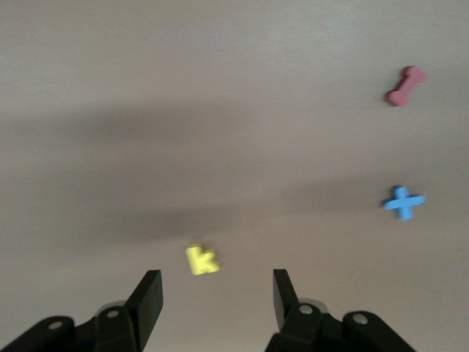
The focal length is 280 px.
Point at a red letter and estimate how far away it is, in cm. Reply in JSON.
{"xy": [405, 86], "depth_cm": 25.0}
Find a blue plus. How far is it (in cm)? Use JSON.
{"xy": [404, 202], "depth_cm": 28.5}
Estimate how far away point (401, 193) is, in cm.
28.2
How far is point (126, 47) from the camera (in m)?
0.235
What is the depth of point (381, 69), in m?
0.249
